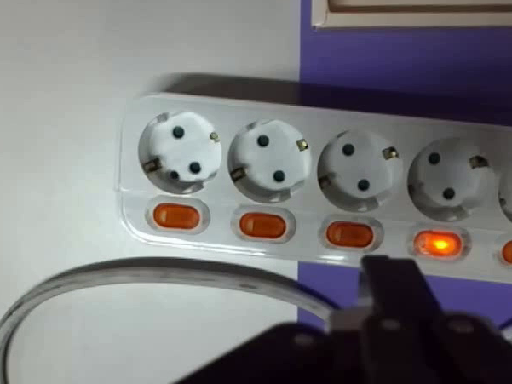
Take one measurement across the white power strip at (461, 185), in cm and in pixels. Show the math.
Actual span ≈ 7.3 cm
Endpoints: (452, 276), (468, 123)
Apparent span = √((468 − 452)² + (276 − 123)²) = 154 px
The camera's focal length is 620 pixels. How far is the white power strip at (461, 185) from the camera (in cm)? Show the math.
Distance = focal length × actual span ÷ apparent span = 620 × 7.3 ÷ 154 = 29.4 cm
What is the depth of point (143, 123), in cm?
28.9
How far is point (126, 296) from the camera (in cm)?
34.9
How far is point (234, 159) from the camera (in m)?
0.307
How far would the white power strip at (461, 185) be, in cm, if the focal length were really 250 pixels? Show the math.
Distance = focal length × actual span ÷ apparent span = 250 × 7.3 ÷ 154 = 11.9 cm
